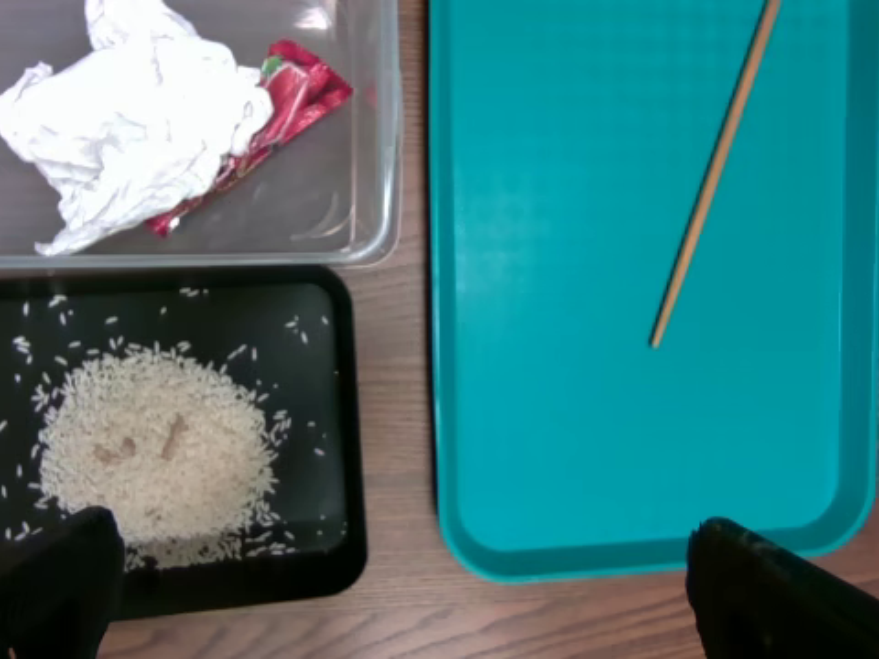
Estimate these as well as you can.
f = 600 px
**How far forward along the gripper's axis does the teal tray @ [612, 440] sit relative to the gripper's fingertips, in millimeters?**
Approximately 248 millimeters.

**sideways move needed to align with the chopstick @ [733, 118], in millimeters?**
212 millimeters to the right, approximately.

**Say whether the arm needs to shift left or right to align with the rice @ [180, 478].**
From what I can see, left.

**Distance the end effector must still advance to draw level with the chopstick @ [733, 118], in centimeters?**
Something like 33.8 centimeters.

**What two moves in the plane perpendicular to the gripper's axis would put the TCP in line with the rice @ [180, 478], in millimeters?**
The in-plane displacement from the gripper axis to the rice @ [180, 478] amounts to 136 millimeters to the left and 162 millimeters down.

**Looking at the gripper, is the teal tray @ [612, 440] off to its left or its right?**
right

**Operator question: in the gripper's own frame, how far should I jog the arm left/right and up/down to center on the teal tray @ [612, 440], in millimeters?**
You'd move 134 millimeters to the right and 163 millimeters down.

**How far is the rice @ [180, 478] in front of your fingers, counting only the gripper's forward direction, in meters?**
Roughly 0.208 meters.

